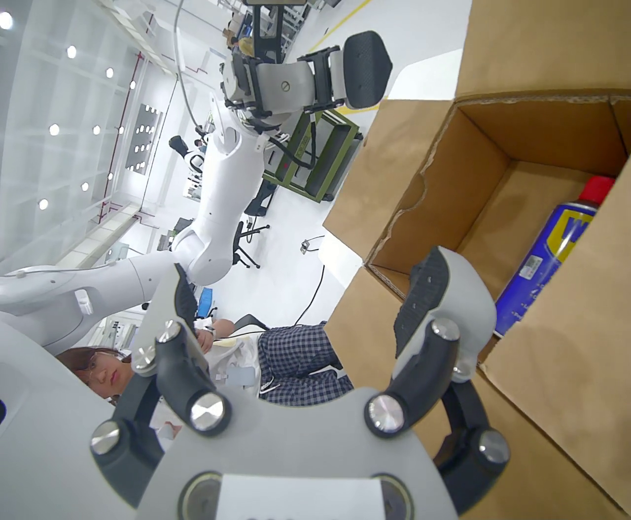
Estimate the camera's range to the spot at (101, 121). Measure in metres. 5.187 m.
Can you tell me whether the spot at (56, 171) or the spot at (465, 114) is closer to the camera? The spot at (465, 114).
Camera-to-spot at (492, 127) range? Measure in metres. 0.277 m.
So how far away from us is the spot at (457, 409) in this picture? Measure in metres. 0.071 m.
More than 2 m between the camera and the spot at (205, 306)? Yes.
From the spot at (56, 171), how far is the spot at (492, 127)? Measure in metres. 7.029 m.
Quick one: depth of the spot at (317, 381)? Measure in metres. 0.823 m.
